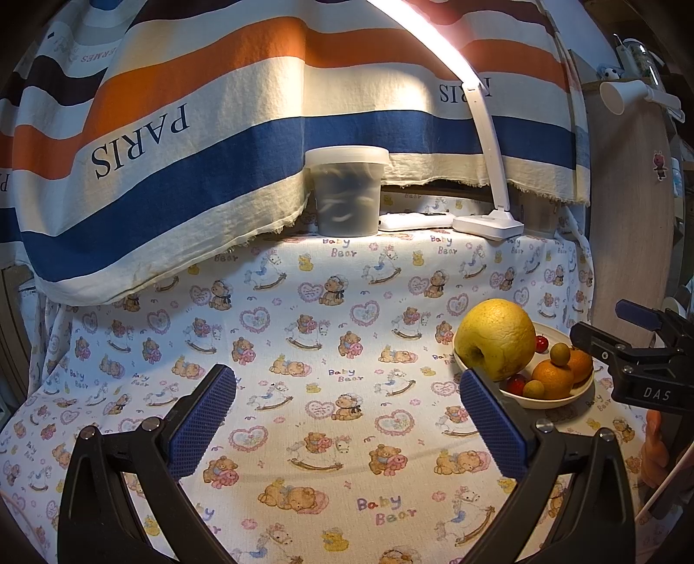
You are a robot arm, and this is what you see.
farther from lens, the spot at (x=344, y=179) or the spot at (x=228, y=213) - the spot at (x=344, y=179)
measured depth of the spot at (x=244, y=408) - 23.3 centimeters
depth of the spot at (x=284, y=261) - 28.4 centimeters
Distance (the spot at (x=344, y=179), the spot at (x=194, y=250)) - 17.8 centimeters
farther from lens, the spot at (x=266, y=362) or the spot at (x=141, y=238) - the spot at (x=266, y=362)
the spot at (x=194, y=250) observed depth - 22.7 centimeters
